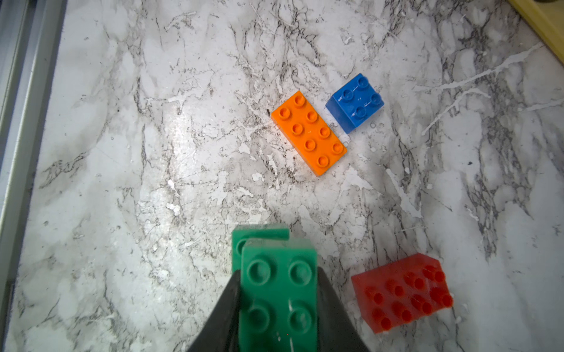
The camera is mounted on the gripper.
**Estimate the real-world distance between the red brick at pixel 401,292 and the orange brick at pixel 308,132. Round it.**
5in

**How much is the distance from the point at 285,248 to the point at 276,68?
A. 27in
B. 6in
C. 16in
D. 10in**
B.

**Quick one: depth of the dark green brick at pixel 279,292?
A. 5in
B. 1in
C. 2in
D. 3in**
D.

